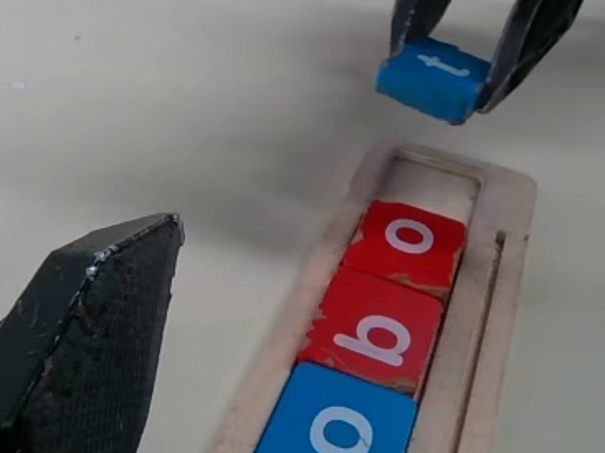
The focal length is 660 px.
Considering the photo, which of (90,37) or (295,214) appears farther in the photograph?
(90,37)

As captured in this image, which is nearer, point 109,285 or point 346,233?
point 109,285

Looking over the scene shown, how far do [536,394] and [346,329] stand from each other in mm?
50

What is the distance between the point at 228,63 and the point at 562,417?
6.67 inches

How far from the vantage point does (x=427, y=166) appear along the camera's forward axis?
212mm

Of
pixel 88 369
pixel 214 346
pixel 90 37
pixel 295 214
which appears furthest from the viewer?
pixel 90 37

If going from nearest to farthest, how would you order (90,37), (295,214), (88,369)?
(88,369)
(295,214)
(90,37)

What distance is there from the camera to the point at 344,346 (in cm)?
15.5

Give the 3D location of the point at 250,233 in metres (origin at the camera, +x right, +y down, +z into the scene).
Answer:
(-0.015, 0.002, 0.192)

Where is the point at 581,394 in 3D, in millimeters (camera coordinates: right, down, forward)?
(69, 42, 160)

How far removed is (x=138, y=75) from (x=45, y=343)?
0.625ft

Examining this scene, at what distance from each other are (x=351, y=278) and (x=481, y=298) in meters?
0.037

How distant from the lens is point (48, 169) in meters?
0.204

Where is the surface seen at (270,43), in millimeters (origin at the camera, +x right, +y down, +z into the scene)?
(-13, -73, 260)

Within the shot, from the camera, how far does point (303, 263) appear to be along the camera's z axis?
7.26 inches

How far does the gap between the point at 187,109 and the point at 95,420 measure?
0.168 meters

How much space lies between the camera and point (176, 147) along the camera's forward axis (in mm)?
215

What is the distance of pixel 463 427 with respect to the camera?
149mm

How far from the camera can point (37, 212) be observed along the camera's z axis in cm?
19.2

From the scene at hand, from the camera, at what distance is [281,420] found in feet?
0.467

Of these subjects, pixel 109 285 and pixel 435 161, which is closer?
pixel 109 285

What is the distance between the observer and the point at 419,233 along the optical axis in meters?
0.180

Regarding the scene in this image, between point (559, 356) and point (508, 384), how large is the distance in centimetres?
1.7
